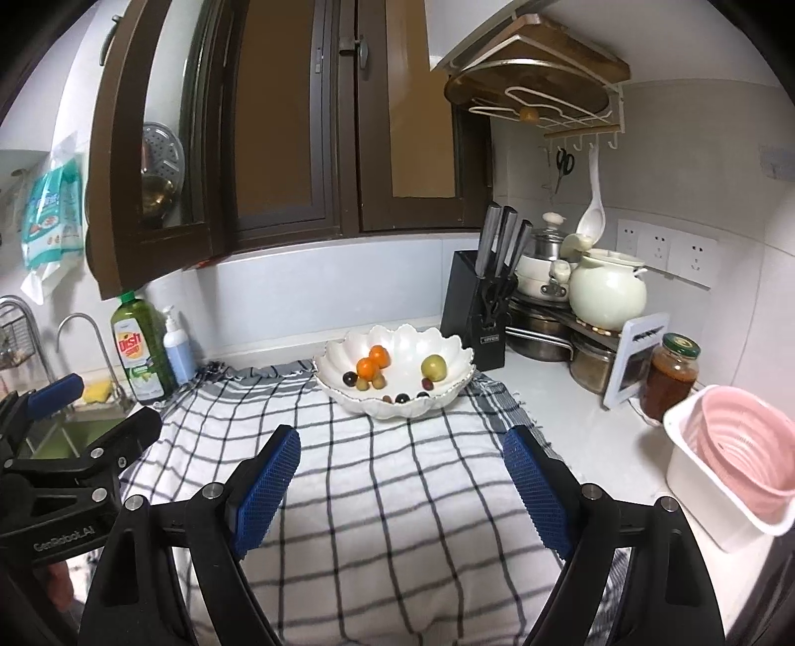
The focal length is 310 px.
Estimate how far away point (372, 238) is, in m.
0.657
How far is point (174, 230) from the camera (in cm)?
38.4
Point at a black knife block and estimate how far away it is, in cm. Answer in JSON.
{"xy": [467, 315], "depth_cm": 56.5}
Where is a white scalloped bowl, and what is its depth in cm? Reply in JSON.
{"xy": [407, 346], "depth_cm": 64.9}
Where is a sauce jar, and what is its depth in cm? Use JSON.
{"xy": [655, 395], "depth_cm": 39.5}
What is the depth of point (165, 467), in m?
0.343
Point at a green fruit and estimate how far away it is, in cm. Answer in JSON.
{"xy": [435, 368], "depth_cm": 54.9}
